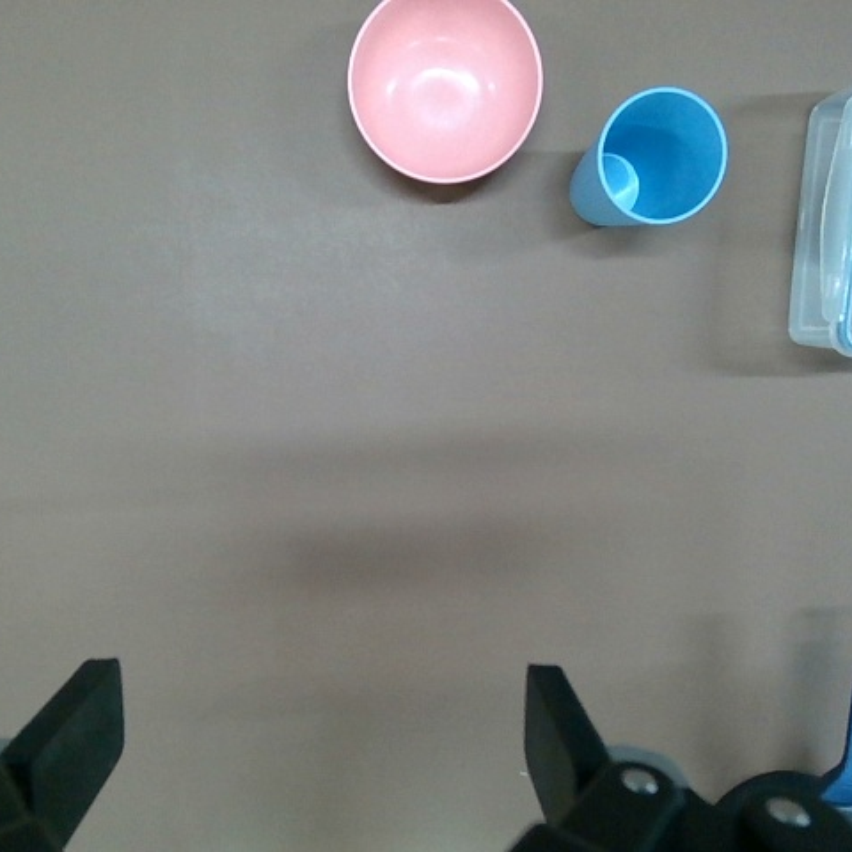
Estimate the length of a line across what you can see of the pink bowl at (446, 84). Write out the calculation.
Real size ~ 13.5 cm
Edge pixels: (348, 92), (542, 92)
Size in pixels = 542 - 348 = 194 px
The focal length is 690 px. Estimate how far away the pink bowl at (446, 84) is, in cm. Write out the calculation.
Depth = focal length * real size / size in pixels = 690 * 13.5 / 194 = 48.0 cm
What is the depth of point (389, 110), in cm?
50.8
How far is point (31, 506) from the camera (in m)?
0.563
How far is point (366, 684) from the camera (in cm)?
59.1
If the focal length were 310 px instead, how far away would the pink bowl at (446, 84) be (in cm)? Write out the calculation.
Depth = focal length * real size / size in pixels = 310 * 13.5 / 194 = 21.6 cm
